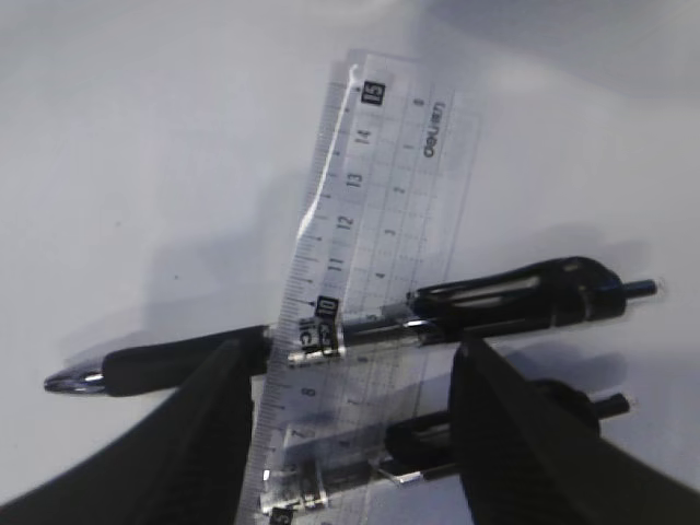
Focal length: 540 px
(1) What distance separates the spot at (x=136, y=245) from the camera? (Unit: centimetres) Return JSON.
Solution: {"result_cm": 13.7}
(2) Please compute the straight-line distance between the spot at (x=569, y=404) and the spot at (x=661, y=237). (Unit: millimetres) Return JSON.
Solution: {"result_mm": 47}
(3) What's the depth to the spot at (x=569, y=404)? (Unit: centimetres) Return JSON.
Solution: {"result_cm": 12.8}
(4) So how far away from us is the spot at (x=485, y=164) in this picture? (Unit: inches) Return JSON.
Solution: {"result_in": 5.3}
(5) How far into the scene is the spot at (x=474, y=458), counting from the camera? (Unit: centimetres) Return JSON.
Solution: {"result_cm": 10.2}
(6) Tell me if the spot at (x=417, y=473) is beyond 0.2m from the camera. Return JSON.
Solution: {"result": false}
